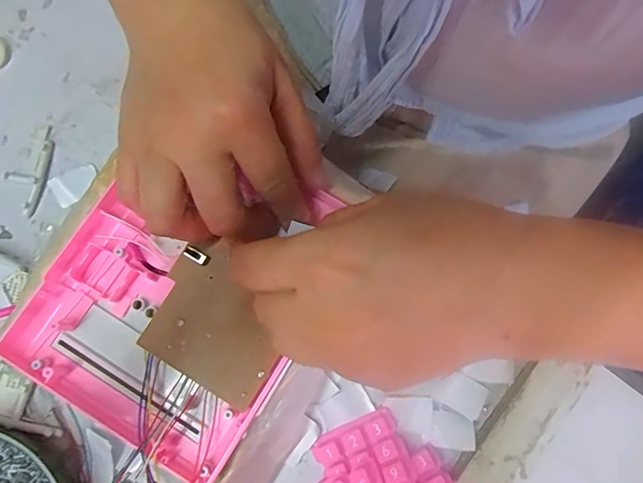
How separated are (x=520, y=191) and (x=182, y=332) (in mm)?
263

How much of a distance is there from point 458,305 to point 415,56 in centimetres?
11.6

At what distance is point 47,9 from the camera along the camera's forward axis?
332mm

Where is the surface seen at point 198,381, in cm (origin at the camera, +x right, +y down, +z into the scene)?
(-6.4, 7.2, 24.6)

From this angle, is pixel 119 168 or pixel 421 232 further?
pixel 119 168

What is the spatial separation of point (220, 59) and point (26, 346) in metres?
0.181

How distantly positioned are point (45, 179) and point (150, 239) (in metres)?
0.098

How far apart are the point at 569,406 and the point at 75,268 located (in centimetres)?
28.6

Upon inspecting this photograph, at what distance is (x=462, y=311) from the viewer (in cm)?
17.8

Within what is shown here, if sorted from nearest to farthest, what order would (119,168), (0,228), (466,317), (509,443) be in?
(466,317) < (119,168) < (509,443) < (0,228)

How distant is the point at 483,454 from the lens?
0.268 metres

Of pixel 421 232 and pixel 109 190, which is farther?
pixel 109 190

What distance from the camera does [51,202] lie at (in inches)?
12.02

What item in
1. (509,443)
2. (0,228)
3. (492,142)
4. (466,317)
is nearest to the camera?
(466,317)

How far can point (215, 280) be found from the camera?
0.258m

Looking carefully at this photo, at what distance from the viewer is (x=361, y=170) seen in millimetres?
372

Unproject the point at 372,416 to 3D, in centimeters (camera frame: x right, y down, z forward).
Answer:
(3.0, 10.2, 27.8)

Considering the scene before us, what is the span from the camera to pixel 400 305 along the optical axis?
0.579 feet

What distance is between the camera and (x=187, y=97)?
0.209 m

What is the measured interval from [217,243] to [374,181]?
0.150m

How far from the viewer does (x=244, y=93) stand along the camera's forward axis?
0.206m

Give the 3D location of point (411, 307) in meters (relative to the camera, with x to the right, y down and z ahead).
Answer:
(0.034, 0.024, 0.177)

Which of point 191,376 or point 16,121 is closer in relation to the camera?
point 191,376
